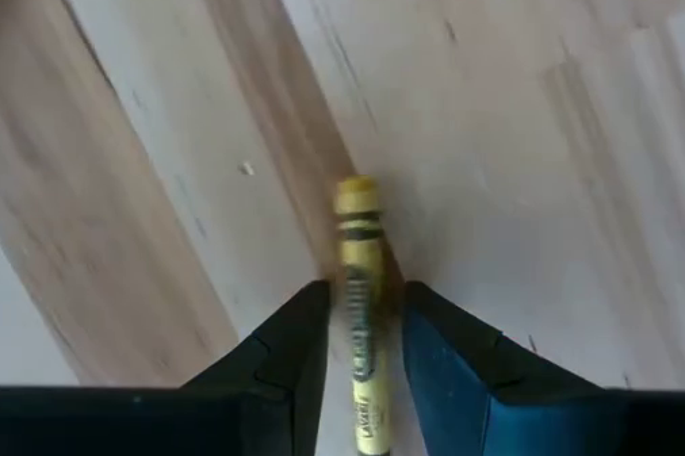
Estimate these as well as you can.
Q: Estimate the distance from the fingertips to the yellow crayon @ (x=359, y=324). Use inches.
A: 0.4 in.
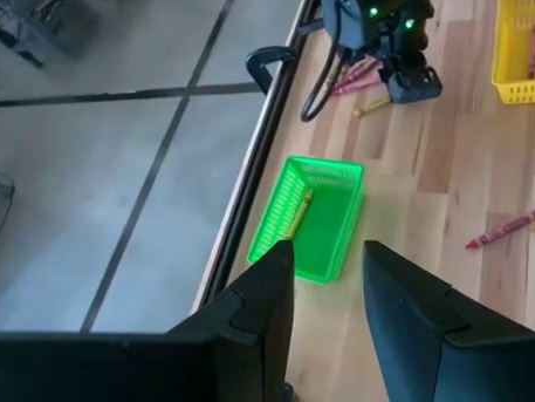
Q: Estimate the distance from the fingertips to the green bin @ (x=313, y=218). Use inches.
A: 16.2 in.
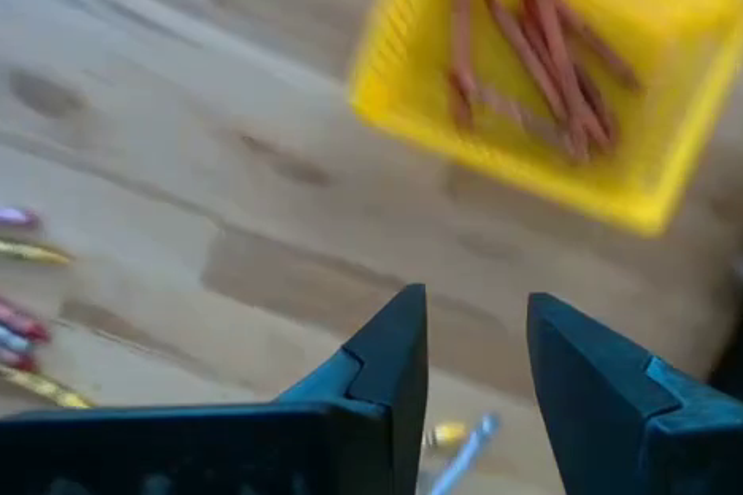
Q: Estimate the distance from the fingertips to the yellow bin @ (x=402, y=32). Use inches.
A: 6.7 in.
